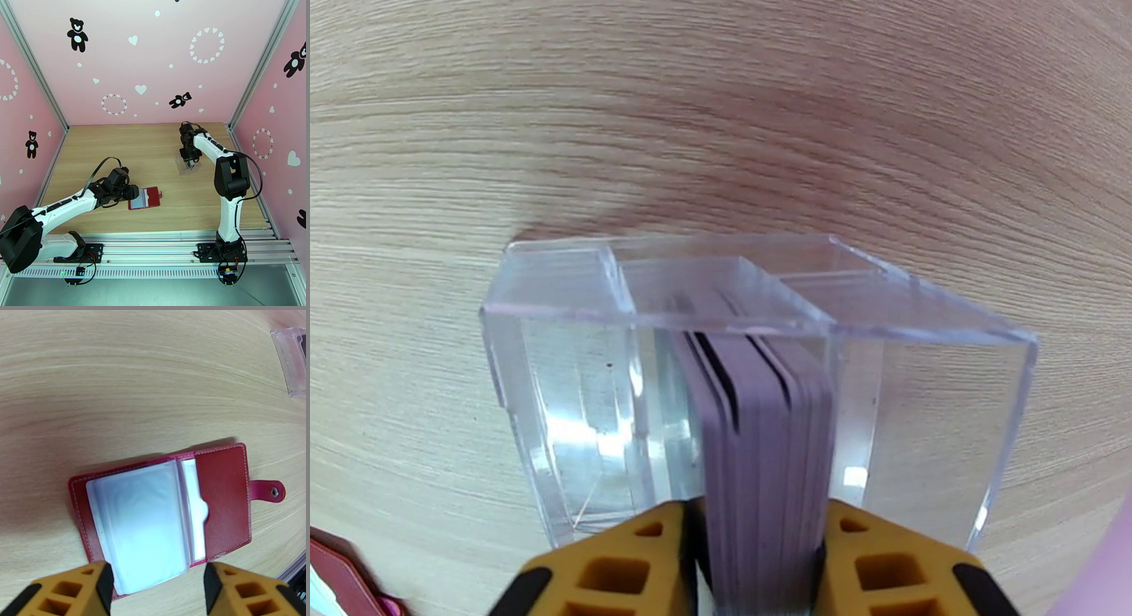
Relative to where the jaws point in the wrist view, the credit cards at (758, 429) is 4.1 centimetres up.
